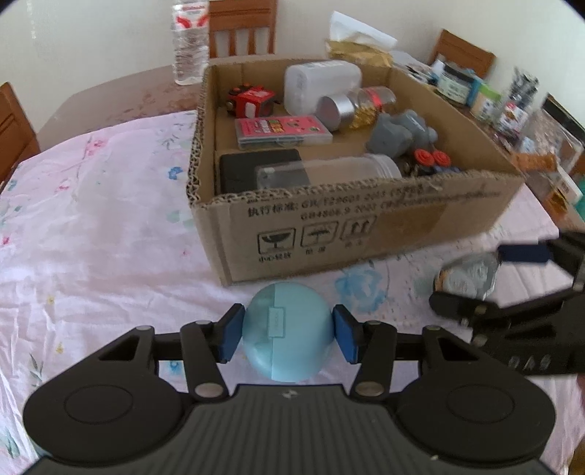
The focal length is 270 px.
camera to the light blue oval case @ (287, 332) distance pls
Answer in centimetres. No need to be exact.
13
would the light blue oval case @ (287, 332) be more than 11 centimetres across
No.
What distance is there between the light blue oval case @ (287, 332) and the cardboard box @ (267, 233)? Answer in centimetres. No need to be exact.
5
